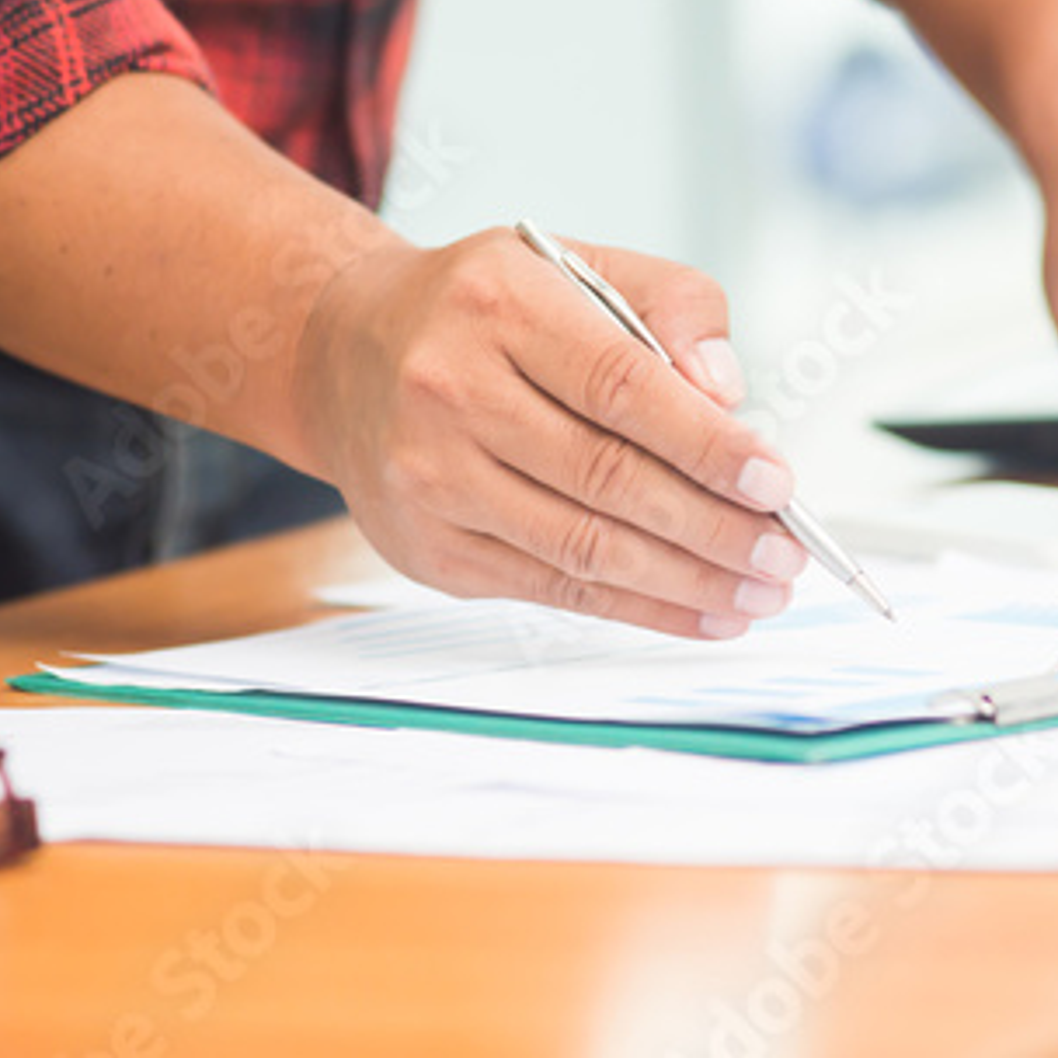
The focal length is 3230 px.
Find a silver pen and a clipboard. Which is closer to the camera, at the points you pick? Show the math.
Silver pen: pixel (652, 342), depth ≈ 77.4 cm
Clipboard: pixel (854, 739), depth ≈ 66.4 cm
Depths: 66.4 < 77.4
Answer: clipboard
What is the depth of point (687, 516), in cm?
76.3
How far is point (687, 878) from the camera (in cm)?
60.6
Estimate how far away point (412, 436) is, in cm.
78.9
